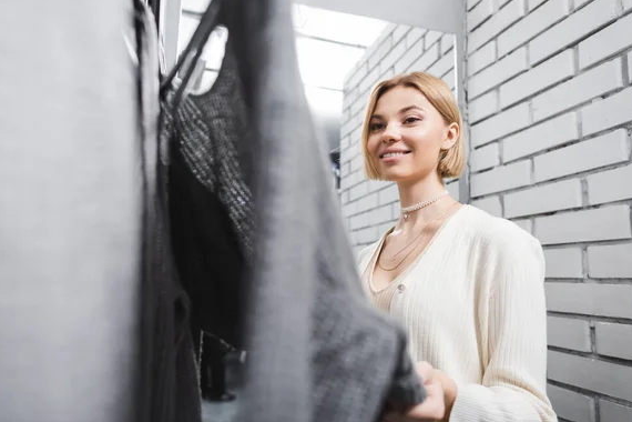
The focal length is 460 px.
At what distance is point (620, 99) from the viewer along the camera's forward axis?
1037mm

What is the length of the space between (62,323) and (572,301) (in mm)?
1175

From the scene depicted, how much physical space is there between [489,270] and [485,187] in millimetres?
734

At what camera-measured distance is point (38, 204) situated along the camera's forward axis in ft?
0.85

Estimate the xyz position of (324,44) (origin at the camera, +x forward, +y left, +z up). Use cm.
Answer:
(188, -3, 67)

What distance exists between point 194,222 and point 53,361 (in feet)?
0.53

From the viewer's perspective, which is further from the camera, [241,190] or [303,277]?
[241,190]

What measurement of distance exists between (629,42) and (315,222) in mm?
1111

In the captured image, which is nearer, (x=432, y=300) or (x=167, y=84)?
(x=167, y=84)

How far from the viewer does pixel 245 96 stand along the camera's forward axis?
0.89ft

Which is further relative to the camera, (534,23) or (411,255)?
(534,23)

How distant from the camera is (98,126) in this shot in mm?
287

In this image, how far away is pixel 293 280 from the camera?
0.70 ft

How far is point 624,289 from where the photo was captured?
995 mm

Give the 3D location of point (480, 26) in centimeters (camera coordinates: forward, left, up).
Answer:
(156, -55, 62)

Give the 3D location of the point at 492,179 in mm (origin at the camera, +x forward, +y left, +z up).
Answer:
(1444, -548, 98)

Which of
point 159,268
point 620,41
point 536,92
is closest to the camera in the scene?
point 159,268

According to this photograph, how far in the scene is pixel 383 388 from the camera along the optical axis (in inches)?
9.7

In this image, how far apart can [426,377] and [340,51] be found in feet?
5.89

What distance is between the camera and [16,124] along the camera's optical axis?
0.84 feet

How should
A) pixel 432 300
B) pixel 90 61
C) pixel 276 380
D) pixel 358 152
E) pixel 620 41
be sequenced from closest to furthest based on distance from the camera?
pixel 276 380 < pixel 90 61 < pixel 432 300 < pixel 620 41 < pixel 358 152

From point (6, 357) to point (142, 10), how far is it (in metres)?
0.26

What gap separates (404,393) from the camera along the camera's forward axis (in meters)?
0.28
